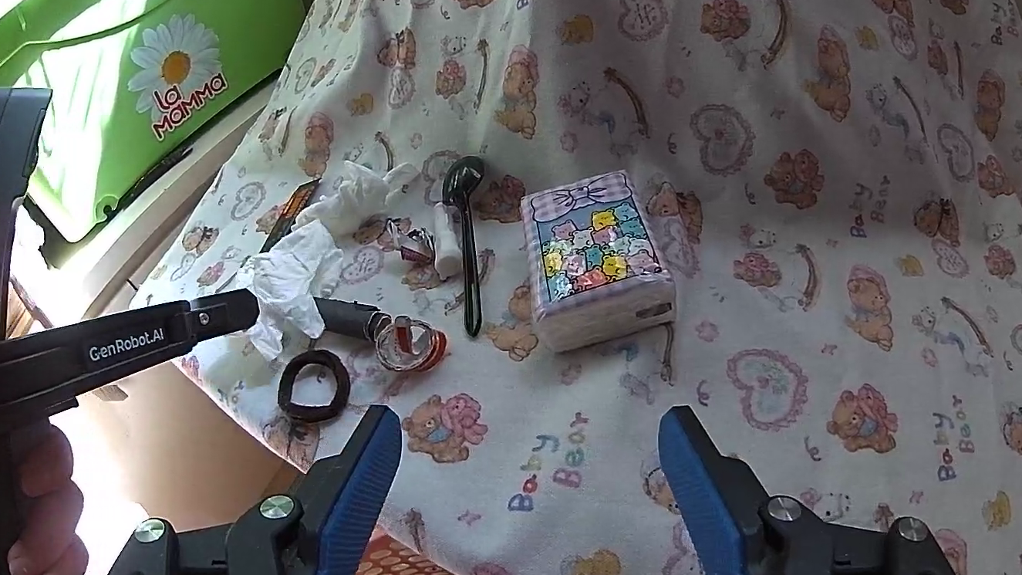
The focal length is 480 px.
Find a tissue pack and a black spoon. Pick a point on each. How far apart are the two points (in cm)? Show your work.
Tissue pack: at (600, 279), depth ≈ 17.2 cm
Black spoon: at (463, 178), depth ≈ 25.6 cm
Gap across the image ≈ 8.5 cm
Depth gap = 25.6 − 17.2 = 8.4 cm
Straight-line distance = √(gap across the image² + depth gap²) = √(8.5² + 8.4²) = 12.0 cm
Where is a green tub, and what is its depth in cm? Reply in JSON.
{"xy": [167, 28], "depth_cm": 31.8}
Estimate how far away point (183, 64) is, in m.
0.355
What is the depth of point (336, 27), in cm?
32.9
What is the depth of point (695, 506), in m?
0.082
